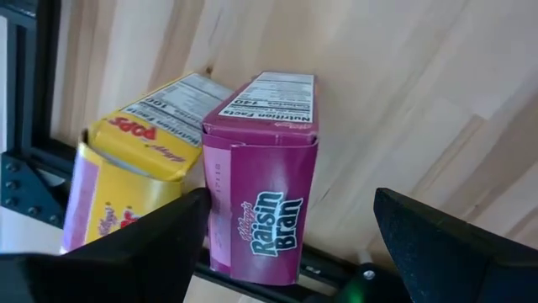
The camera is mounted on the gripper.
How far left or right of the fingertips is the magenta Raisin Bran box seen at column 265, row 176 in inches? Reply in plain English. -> About 0.5 inches left.
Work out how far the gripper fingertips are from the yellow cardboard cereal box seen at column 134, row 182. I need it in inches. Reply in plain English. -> Estimated at 2.5 inches.
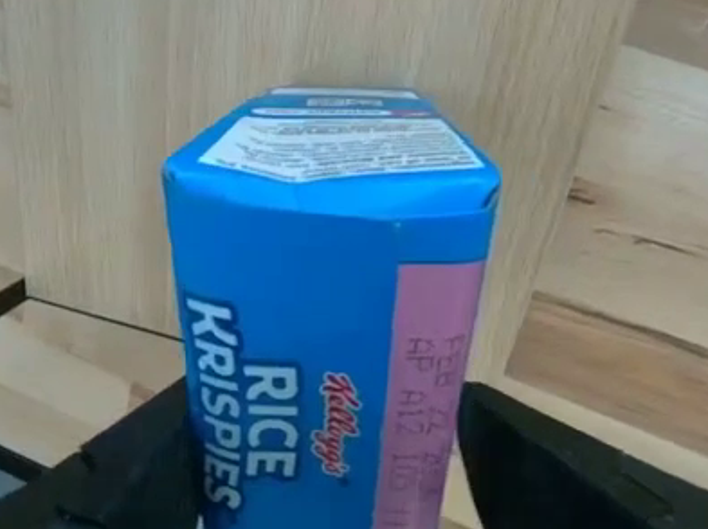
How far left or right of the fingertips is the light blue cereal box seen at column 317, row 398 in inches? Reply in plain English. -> About 0.2 inches left.
